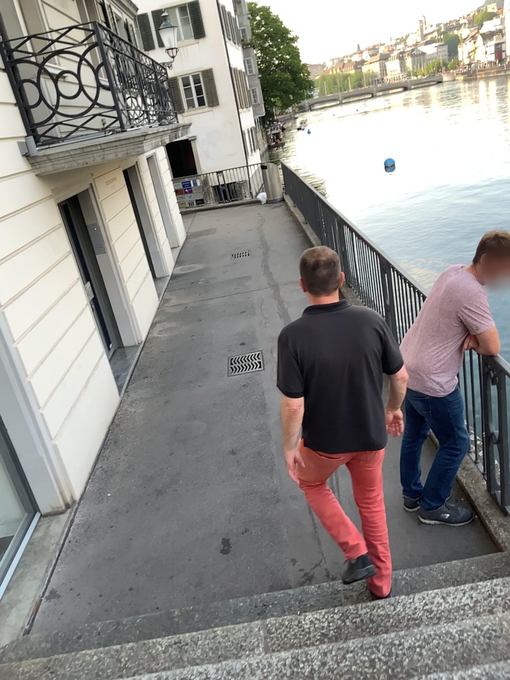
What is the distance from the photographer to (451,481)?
3723 mm

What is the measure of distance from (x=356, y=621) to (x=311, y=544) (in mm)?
1024

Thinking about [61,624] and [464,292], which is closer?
[464,292]

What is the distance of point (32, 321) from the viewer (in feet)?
14.3

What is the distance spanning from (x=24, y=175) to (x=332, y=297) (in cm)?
337

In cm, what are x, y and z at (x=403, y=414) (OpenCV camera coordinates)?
(90, 47, 345)

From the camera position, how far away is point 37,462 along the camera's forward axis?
4.25m

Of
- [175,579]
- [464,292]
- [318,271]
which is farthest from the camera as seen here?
[175,579]

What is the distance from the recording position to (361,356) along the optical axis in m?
2.40

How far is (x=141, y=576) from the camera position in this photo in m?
3.60

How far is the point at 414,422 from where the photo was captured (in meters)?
3.44

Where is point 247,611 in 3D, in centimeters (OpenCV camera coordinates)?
(-5, 146, 303)

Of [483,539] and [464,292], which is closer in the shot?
[464,292]

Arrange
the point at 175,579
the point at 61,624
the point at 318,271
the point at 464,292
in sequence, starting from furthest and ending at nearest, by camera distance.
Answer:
the point at 175,579 > the point at 61,624 > the point at 464,292 > the point at 318,271

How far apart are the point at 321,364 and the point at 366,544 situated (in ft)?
3.63

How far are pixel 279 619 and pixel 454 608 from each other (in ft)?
2.69

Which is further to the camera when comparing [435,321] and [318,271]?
[435,321]

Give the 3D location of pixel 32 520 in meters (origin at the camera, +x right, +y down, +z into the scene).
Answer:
(-1.73, 1.41, 4.38)

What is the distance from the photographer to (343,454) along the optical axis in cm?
258

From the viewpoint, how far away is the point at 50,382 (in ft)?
14.7

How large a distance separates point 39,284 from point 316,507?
304cm

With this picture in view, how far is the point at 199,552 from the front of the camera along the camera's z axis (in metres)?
3.70

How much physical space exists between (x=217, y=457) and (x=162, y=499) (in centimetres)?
62
